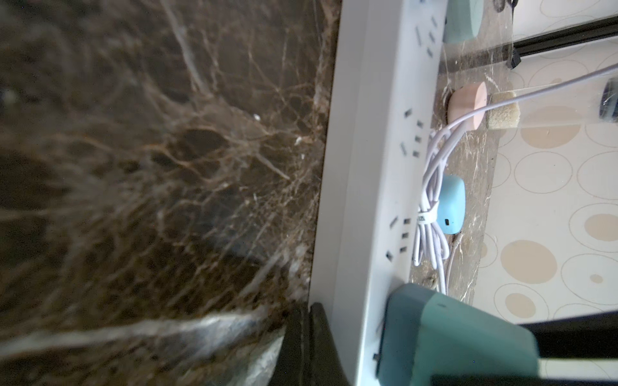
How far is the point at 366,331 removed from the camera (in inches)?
3.34

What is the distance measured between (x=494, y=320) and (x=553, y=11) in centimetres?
82.0

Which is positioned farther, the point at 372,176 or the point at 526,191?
the point at 526,191

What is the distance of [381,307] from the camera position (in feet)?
0.298

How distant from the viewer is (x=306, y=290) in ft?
0.341

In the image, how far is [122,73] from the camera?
1.96 inches

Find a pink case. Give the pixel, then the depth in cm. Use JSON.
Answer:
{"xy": [466, 101], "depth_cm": 21.3}

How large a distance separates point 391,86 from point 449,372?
98 millimetres

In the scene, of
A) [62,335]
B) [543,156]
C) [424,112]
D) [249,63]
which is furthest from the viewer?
[543,156]

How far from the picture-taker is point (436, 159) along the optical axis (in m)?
0.161

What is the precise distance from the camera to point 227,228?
72 millimetres

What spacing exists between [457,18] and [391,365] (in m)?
0.224

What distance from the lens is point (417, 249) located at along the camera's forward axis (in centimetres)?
18.3

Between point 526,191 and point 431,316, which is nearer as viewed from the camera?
point 431,316

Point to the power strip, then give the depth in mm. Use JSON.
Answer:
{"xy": [367, 167], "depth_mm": 84}

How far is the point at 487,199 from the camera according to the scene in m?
0.554

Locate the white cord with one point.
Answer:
(432, 200)

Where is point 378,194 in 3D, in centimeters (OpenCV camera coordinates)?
(2.7, 0.1, 8.1)

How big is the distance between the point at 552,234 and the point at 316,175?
0.771m

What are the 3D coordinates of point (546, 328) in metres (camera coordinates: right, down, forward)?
(0.091, 0.048, 0.082)

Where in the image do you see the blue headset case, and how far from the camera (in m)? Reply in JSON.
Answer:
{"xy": [451, 203], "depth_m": 0.188}
